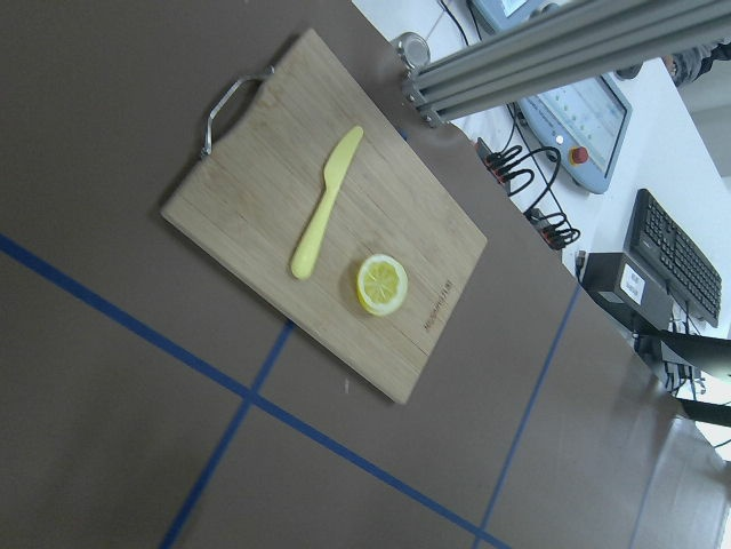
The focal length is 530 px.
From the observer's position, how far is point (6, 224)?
392 mm

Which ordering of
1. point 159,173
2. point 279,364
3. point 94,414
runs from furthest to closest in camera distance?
point 279,364, point 159,173, point 94,414

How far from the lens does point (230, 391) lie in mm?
497

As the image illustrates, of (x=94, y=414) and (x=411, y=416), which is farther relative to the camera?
(x=411, y=416)

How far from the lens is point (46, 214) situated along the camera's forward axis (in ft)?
1.336

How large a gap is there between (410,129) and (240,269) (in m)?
0.268

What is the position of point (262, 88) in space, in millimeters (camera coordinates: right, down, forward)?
(-97, -177, 497)

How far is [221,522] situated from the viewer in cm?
49.3

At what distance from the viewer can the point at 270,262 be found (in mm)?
500

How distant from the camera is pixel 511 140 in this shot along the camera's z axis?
0.856 m

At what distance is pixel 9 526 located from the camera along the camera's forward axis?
395mm

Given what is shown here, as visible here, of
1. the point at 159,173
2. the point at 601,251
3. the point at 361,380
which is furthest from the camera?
the point at 601,251

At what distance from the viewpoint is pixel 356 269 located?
56.0 centimetres

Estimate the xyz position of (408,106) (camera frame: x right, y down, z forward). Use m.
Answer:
(0.049, -0.197, 0.614)

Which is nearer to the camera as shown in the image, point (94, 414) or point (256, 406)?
point (94, 414)

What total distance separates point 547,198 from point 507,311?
0.279 m

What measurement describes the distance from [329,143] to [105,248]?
0.766 feet

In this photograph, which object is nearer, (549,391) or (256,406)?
(256,406)

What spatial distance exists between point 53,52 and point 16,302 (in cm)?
19.4

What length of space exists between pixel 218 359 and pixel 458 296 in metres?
0.304

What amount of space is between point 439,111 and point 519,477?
510 mm

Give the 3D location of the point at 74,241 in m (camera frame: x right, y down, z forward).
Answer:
(-0.230, -0.028, 0.419)

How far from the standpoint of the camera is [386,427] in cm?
60.8
